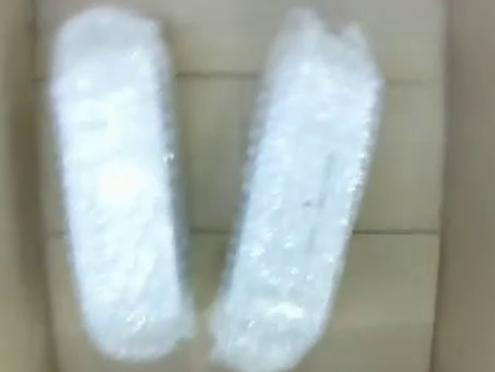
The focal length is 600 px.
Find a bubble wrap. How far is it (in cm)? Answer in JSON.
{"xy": [313, 135], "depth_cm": 26.7}
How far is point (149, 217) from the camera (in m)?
0.272
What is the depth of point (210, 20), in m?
0.323
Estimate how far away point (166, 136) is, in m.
0.275
